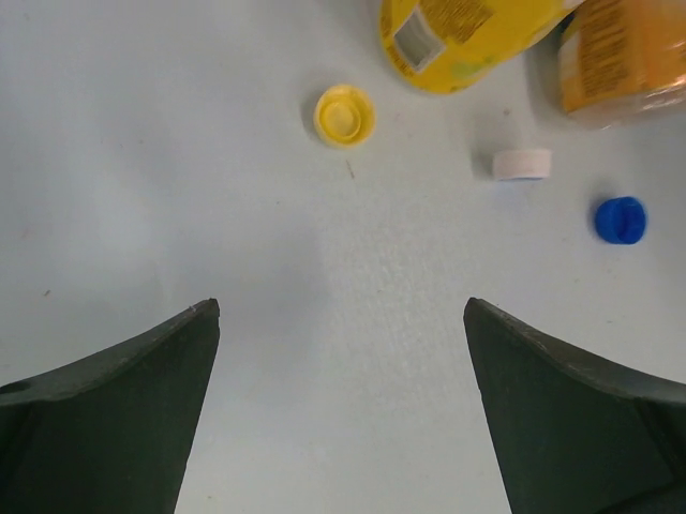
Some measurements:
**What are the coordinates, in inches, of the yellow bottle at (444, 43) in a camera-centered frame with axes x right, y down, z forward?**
[1.7, -3.8, 7.2]

